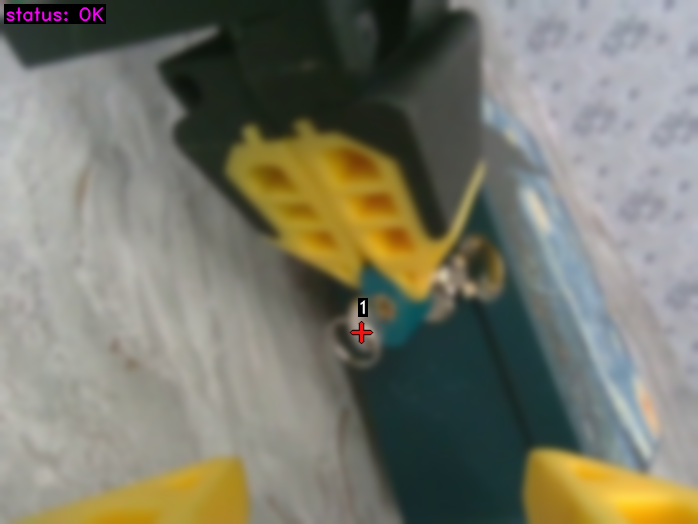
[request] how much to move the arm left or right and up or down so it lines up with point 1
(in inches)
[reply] Left by 0.2 in, up by 0.3 in.
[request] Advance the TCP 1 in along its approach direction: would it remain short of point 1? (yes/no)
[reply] Yes.
